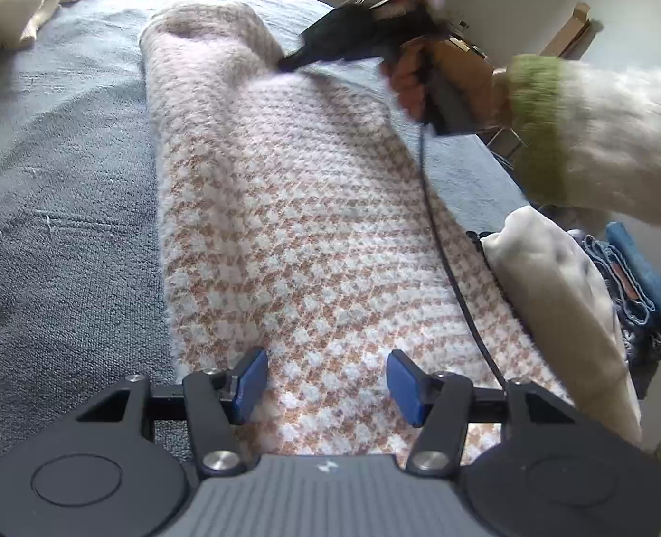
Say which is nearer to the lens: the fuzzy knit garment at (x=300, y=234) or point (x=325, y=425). point (x=325, y=425)
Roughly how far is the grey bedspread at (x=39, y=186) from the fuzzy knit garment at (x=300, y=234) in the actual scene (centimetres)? 16.7
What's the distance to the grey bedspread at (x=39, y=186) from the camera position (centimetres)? 15.2
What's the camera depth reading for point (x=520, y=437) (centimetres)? 6.2
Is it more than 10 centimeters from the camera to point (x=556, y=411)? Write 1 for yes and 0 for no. 0
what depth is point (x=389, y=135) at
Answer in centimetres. 31.2
